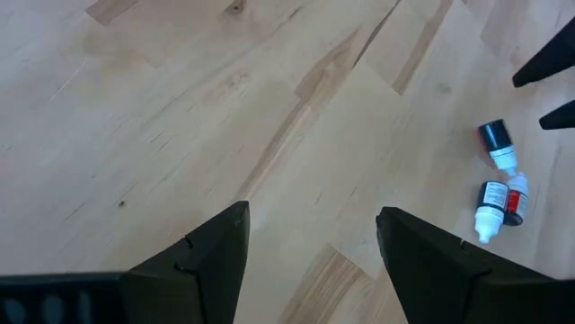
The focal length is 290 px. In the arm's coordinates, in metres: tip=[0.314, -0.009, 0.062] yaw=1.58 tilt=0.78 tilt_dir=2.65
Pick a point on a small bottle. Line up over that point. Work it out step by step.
Small bottle: pixel (491, 202)
Where the gripper would land: (263, 229)
Error right in the picture: about 0.172 m
Error up in the picture: about 0.025 m
Picture right, in the arm's axes = (cos(yaw), sin(yaw)) = (cos(1.58), sin(1.58)) = (-0.009, 1.000)
Picture up, in the arm's axes = (-sin(yaw), cos(yaw)) = (-1.000, -0.009)
Move = error right * picture right + error up * picture up = 0.172 * (-0.009, 1.000) + 0.025 * (-1.000, -0.009) = (-0.027, 0.172) m
New position = tip + move = (0.314, -0.009) + (-0.027, 0.172) = (0.287, 0.163) m
Length of the move = sqrt((-0.027)^2 + 0.172^2) = 0.174 m
Lined up to begin with (within 0.02 m)? 0.174 >= 0.02, so no
